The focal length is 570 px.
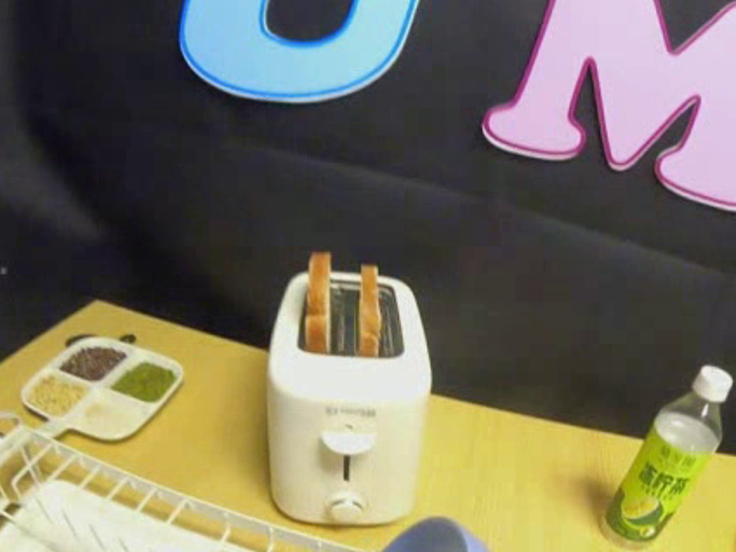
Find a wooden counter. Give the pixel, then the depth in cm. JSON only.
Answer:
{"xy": [551, 507], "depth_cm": 47.5}

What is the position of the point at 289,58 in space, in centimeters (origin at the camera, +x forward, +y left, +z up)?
(59.7, 10.3, 27.9)

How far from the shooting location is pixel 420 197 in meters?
0.631

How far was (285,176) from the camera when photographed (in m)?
0.652

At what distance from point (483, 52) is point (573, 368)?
456mm

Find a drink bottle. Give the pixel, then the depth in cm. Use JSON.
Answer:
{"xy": [667, 464], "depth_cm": 38.1}

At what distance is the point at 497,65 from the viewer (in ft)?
1.832

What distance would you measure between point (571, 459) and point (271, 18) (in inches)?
25.78

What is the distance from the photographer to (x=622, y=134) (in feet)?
1.831

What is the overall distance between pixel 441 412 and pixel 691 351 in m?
0.345

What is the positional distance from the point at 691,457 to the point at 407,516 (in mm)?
252

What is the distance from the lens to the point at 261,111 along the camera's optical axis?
24.72 inches

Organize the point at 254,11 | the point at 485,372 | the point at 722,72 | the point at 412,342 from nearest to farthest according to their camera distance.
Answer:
1. the point at 412,342
2. the point at 722,72
3. the point at 254,11
4. the point at 485,372

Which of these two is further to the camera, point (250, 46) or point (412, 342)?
point (250, 46)

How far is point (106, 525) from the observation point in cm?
39.8

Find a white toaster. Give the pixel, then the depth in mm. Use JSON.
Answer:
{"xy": [349, 420], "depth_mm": 382}

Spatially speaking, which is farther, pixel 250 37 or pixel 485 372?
pixel 485 372

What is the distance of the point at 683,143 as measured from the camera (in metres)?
0.547

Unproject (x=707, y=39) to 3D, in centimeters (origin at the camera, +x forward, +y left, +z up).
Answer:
(49.3, -34.2, 31.6)

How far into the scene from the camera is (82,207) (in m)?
0.734
